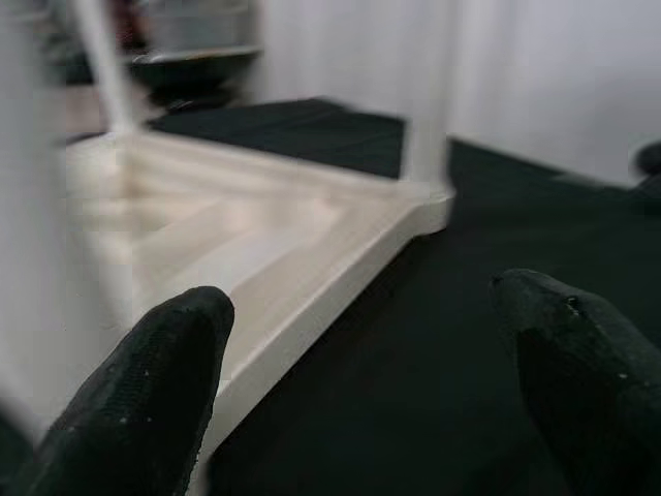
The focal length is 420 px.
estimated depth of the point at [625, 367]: 61 mm
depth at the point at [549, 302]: 78 mm
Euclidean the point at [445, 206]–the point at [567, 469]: 320 mm
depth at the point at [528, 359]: 82 mm
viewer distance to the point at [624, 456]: 61 mm
